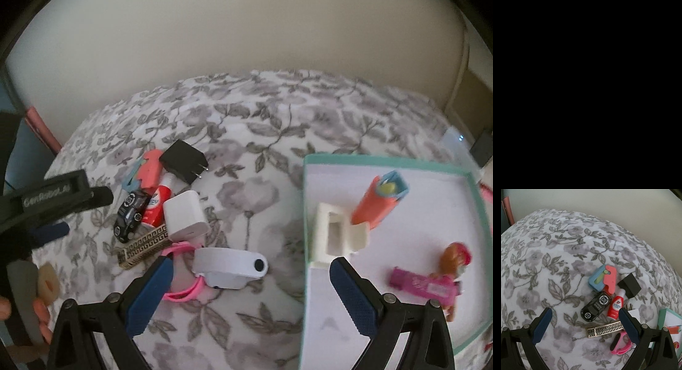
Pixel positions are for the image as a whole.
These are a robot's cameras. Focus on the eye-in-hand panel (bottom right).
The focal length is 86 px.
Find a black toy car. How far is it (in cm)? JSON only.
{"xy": [595, 308], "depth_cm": 15.1}
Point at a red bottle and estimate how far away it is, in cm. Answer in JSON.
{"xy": [616, 306], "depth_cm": 16.1}
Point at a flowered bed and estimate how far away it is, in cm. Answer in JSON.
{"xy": [532, 267], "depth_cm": 19.7}
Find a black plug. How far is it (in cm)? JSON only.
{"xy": [630, 285], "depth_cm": 17.3}
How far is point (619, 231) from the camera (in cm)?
29.6
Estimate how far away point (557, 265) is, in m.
0.20
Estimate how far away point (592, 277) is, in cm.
18.3
